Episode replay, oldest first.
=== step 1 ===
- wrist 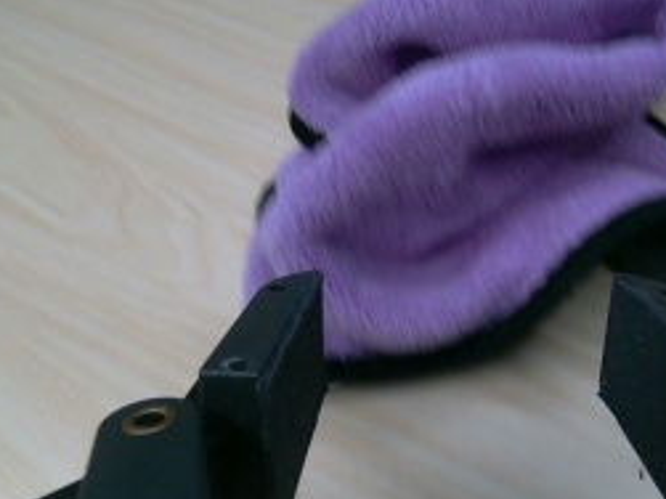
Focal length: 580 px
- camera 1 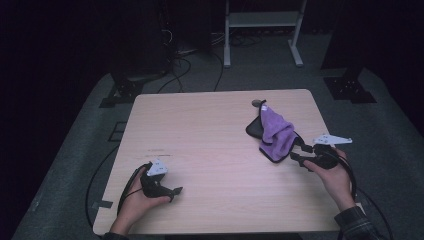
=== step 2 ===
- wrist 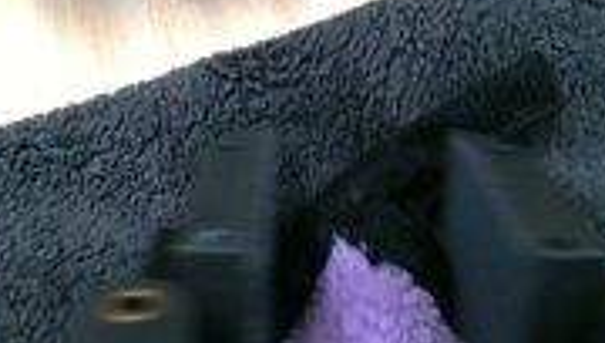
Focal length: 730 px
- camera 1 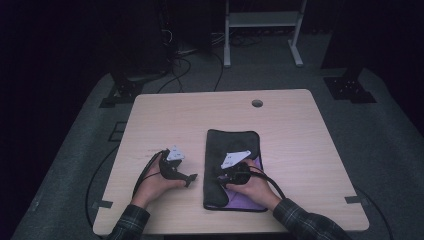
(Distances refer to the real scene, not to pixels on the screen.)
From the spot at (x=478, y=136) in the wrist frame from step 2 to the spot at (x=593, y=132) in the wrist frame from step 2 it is 1.2 inches.
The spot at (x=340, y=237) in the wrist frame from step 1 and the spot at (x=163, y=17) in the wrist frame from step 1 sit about 8.8 inches from each other.
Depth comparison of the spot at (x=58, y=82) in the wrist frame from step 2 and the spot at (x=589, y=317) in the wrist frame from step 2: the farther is the spot at (x=58, y=82) in the wrist frame from step 2.
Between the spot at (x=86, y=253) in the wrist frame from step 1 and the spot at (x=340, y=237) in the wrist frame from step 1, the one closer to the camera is the spot at (x=340, y=237) in the wrist frame from step 1.
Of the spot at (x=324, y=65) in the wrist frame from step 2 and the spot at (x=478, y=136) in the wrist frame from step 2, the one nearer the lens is the spot at (x=478, y=136) in the wrist frame from step 2.
